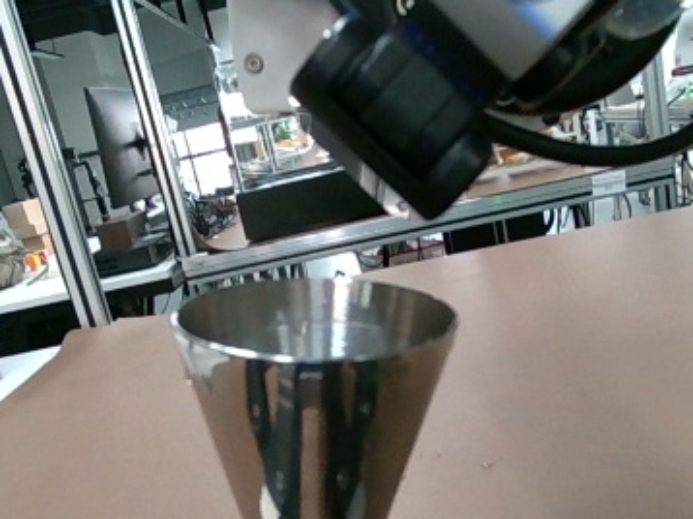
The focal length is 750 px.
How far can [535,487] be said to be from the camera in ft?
1.500

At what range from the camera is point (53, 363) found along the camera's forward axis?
3.450 feet

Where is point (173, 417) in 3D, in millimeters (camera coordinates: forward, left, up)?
(730, 170, -155)

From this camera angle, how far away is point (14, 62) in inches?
43.92

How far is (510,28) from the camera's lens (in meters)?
0.177

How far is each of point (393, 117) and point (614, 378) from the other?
1.539 feet

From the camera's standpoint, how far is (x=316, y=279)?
142mm

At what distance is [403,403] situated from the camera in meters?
0.108

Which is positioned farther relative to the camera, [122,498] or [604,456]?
[122,498]

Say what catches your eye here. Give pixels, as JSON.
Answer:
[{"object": "stemmed glass", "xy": [316, 413]}]

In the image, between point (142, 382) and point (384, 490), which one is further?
point (142, 382)

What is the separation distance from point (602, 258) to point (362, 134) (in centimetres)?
84.5

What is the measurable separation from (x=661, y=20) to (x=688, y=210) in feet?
3.466

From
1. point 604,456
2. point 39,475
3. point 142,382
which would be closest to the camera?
point 604,456

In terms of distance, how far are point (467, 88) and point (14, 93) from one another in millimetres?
1084

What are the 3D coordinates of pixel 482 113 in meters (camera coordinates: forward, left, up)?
(0.194, -0.035, 0.037)

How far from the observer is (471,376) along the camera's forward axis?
66.6 cm

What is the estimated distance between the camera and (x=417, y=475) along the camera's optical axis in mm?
509
